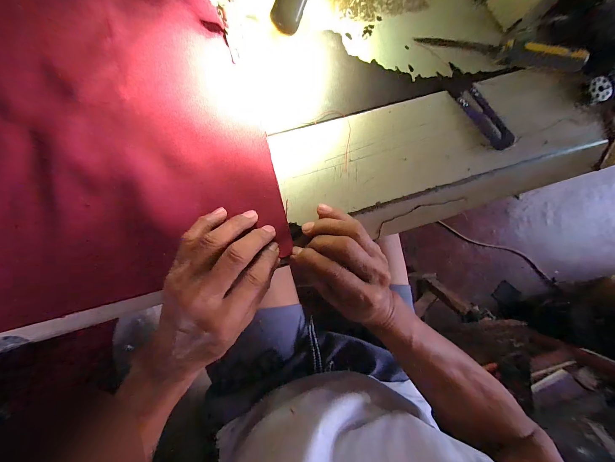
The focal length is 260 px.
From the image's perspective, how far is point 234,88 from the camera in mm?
239

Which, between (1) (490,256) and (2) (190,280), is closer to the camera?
(2) (190,280)

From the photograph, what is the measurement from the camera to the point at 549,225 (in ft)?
3.635

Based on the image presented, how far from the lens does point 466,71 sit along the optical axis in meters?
0.267

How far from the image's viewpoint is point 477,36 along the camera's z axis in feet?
0.859

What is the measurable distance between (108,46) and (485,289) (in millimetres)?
1372

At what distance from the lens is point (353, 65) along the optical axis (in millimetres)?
256

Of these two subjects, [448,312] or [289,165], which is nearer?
[289,165]

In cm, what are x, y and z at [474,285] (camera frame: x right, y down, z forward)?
(73.0, 23.9, 113.3)

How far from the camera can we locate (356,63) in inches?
10.09

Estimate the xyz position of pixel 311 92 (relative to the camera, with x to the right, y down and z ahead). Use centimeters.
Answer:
(0.4, -13.5, 25.3)

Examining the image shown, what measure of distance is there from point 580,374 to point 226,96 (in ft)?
3.556

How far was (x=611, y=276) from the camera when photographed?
1.140 metres

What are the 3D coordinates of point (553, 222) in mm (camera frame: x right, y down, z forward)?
(1052, -35, 1107)

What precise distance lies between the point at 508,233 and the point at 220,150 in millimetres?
1304

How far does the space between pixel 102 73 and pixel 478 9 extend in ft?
1.205

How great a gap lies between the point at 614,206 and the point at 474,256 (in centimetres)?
67.9

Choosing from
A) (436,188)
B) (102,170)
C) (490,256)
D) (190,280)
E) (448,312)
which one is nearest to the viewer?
(190,280)

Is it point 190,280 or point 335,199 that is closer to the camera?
point 190,280

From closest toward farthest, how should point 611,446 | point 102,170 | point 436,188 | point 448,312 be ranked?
point 102,170
point 436,188
point 611,446
point 448,312

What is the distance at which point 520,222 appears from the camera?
3.634 feet

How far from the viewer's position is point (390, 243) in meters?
0.463

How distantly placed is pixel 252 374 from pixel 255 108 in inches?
13.21
